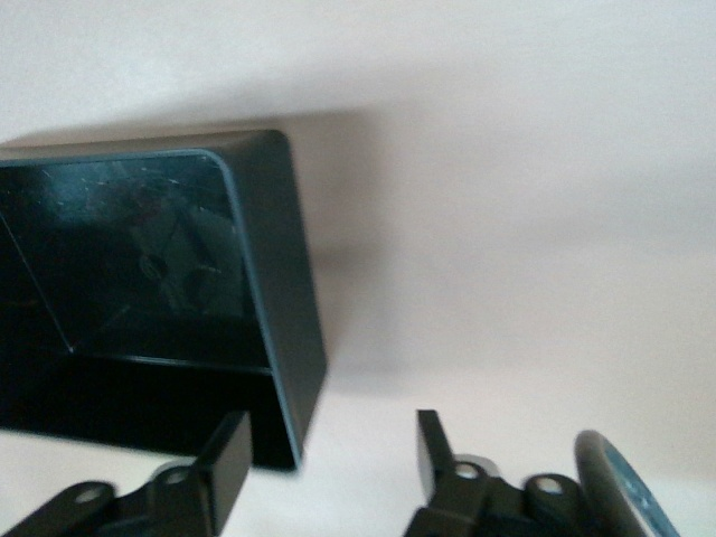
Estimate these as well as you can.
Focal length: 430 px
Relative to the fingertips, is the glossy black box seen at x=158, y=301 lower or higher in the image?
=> higher
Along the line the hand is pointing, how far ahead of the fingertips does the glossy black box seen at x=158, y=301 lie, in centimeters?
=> 20.6cm
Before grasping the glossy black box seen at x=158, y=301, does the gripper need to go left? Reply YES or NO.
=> YES
